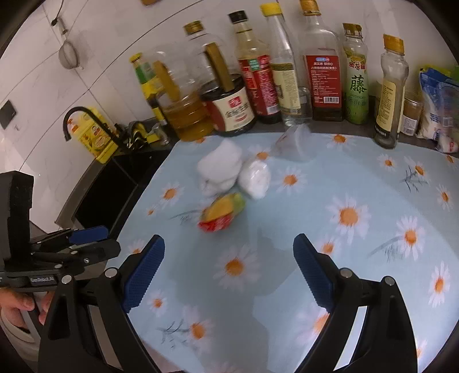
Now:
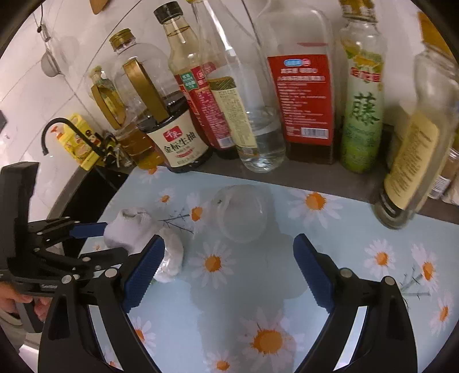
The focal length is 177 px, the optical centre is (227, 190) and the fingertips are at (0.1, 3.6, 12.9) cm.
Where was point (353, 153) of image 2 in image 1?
[355, 111]
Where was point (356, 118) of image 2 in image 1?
[354, 89]
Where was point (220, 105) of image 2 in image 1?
[279, 81]
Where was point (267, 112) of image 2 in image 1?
[301, 89]
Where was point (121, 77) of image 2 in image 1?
[195, 56]
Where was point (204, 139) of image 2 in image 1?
[253, 109]
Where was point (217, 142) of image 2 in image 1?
[266, 110]
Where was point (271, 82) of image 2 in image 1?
[306, 70]
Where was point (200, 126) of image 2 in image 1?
[253, 98]
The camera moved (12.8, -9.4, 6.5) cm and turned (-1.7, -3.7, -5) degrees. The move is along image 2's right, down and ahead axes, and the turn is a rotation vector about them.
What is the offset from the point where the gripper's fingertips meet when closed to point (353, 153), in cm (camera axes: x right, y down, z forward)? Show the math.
Match in image 1: (355, 111)
Lens distortion: too large to triangulate
Estimated depth ≈ 16.2 cm
Right of the camera ≈ 14.6 cm
Down from the camera ≈ -4.3 cm
From the fingertips = (right, down, depth) - fingertips = (14.6, -4.3, 16.2) - (0.1, 3.6, 12.9) = (14.5, -7.9, 3.3) cm
Is that point where the fingertips would close? no
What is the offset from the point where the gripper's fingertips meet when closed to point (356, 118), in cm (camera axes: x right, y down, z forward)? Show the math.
Match in image 1: (354, 89)
Lens distortion: too large to triangulate
Estimated depth ≈ 13.1 cm
Right of the camera ≈ 13.0 cm
Down from the camera ≈ -7.3 cm
From the fingertips = (right, down, depth) - fingertips = (13.0, -7.3, 13.1) - (0.1, 3.6, 12.9) = (12.9, -10.9, 0.2) cm
Is that point where the fingertips would close? no
